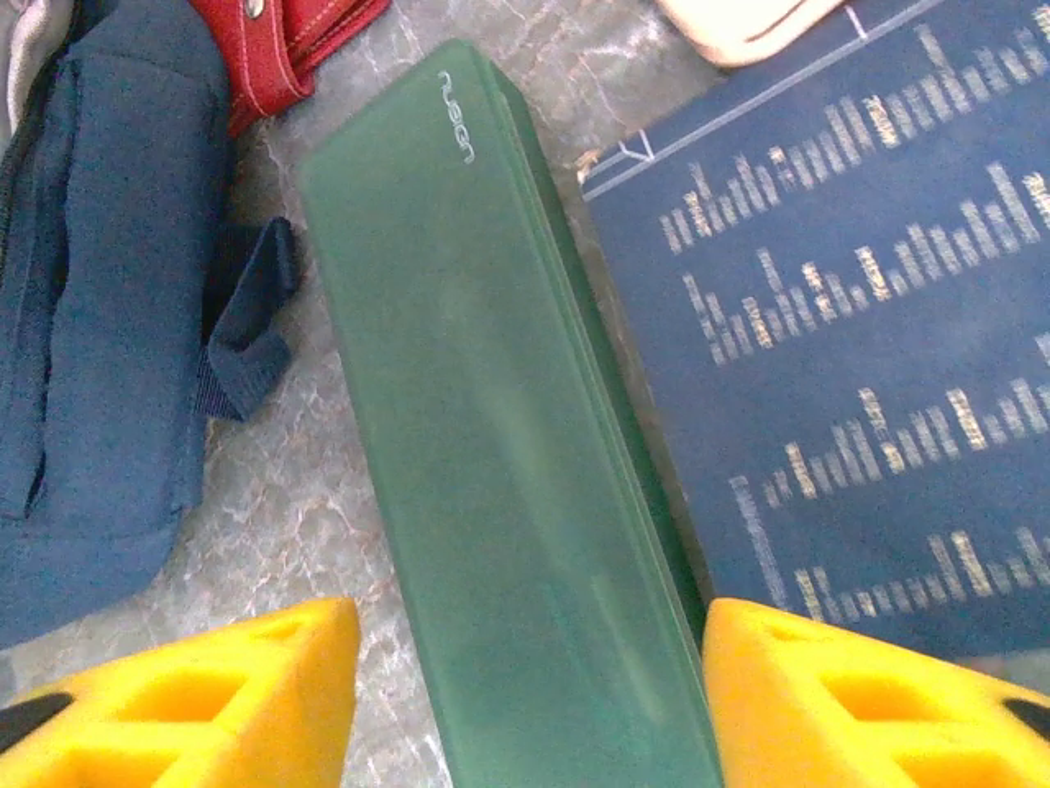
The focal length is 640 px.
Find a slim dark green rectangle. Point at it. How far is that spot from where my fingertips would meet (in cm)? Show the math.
Where the fingertips would meet: pixel (534, 630), depth: about 9.3 cm
Slim dark green rectangle: pixel (491, 444), depth: about 15.7 cm
Forward = object depth - fingertip depth = 15.7 - 9.3 = 6.4 cm
Right of the fingertips: about -1.0 cm
Down from the fingertips: about -2.2 cm
Total distance = sqrt(forward^2 + right^2 + down^2) = sqrt(6.4^2 + (-1.0)^2 + (-2.2)^2) = 6.8 cm
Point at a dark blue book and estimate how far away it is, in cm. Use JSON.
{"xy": [853, 329], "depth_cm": 13.1}
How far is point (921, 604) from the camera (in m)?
0.12
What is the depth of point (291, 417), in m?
0.23
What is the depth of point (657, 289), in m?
0.15
